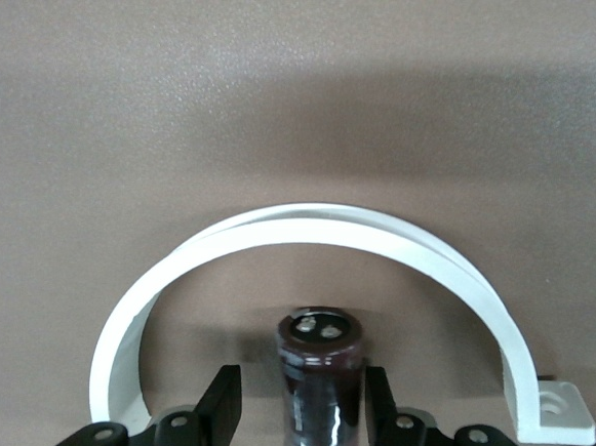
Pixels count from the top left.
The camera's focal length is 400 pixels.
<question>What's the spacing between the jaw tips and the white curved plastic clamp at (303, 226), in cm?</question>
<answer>8 centimetres</answer>
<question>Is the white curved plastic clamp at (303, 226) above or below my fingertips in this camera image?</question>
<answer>above</answer>
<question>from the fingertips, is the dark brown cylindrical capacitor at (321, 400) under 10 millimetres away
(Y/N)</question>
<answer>N</answer>
